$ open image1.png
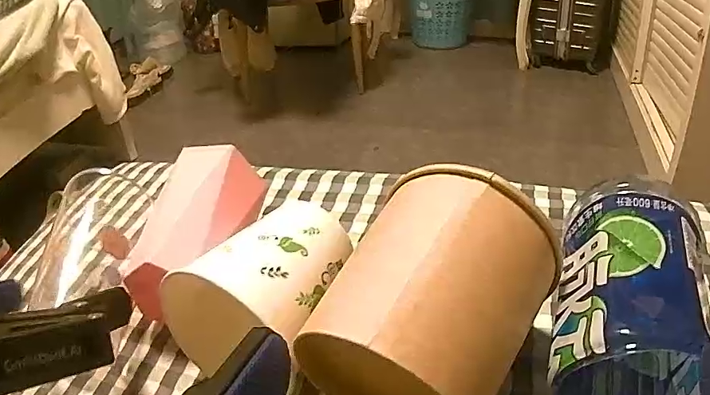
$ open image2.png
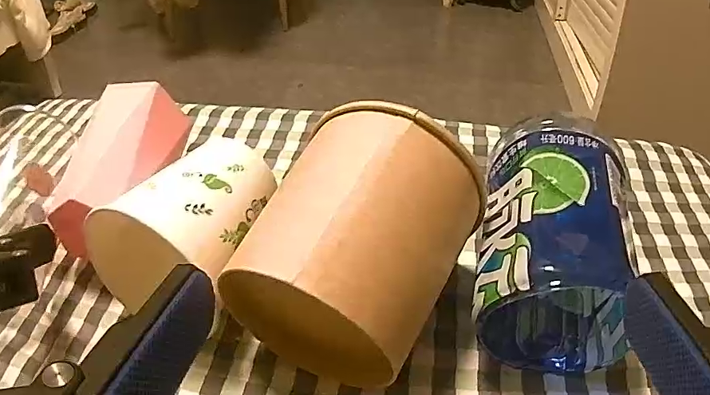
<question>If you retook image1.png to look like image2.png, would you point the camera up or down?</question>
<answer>Down.</answer>
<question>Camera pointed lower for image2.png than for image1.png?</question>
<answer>Yes.</answer>
